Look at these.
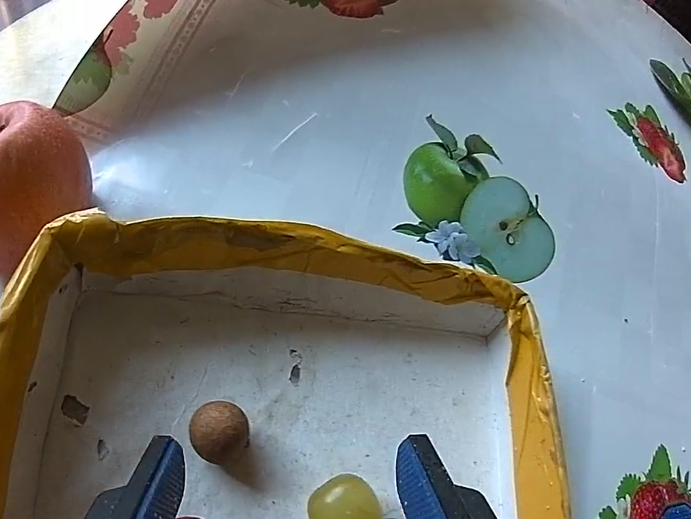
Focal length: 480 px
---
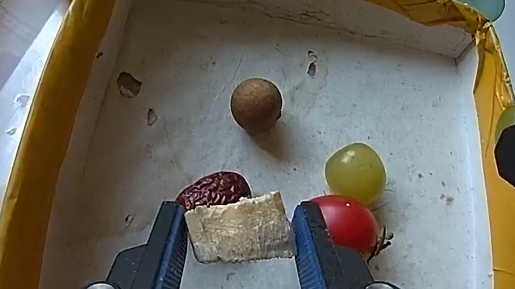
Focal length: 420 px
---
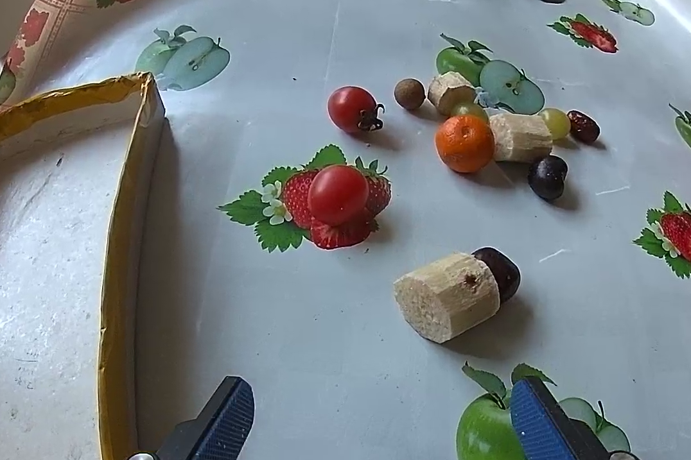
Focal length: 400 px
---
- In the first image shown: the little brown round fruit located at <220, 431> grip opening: 2 cm
